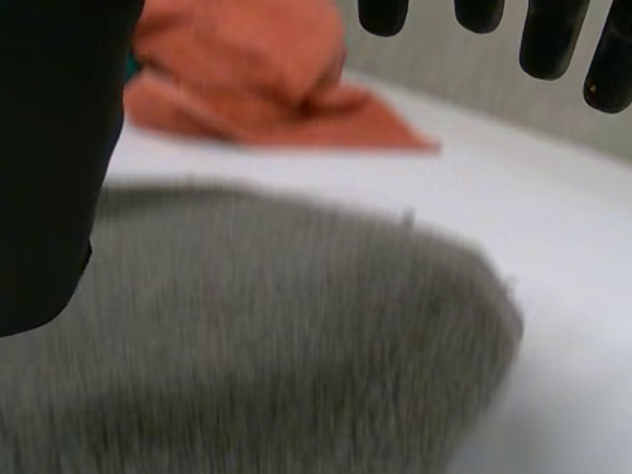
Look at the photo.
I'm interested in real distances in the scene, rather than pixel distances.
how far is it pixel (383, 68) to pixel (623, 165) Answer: approximately 37.3 cm
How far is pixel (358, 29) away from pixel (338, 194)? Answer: approximately 53.7 cm
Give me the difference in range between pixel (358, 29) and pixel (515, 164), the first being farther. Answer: approximately 32.6 cm
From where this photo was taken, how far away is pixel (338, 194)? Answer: approximately 41.4 cm
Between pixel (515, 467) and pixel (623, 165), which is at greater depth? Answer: pixel (623, 165)
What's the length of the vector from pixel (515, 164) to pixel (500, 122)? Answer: approximately 20.4 cm
